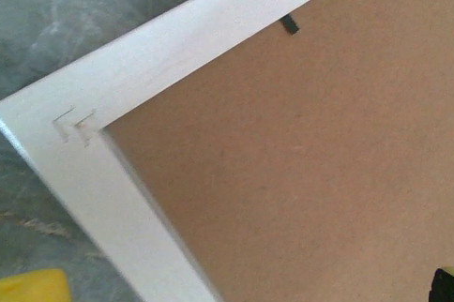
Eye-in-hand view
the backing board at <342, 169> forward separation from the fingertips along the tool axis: 77 millimeters
